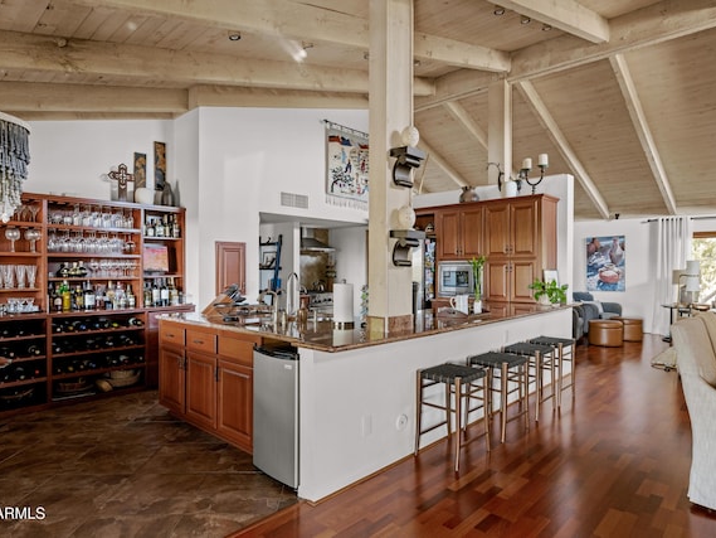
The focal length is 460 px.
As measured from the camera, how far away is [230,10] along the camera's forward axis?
11.9 feet

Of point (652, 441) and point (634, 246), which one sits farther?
point (634, 246)

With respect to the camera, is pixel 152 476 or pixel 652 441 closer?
pixel 152 476

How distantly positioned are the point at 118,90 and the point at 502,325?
4866 millimetres

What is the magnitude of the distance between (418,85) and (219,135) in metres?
3.31

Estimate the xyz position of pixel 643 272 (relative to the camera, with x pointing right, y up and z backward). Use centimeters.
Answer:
(616, -8, -997)

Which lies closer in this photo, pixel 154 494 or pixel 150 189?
pixel 154 494

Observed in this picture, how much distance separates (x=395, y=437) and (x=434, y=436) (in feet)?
1.68

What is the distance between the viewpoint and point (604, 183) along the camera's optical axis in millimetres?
9289

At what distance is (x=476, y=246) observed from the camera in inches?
247

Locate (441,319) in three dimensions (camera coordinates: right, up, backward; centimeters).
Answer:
(71, -43, -396)

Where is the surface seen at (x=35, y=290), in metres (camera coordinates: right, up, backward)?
(-3.26, -0.22, -4.67)

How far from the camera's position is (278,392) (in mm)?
2783

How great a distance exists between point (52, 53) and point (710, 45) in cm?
734

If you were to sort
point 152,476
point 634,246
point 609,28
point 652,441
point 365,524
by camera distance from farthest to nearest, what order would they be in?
point 634,246, point 609,28, point 652,441, point 152,476, point 365,524

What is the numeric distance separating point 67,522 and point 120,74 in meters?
3.74

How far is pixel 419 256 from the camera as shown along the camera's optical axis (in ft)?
23.0

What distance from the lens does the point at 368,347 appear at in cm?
288

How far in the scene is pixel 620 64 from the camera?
613cm

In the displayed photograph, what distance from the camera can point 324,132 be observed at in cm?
717

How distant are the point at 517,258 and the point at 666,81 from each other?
3493 mm

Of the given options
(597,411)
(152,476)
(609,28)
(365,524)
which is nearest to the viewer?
(365,524)

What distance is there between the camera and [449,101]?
7.48m
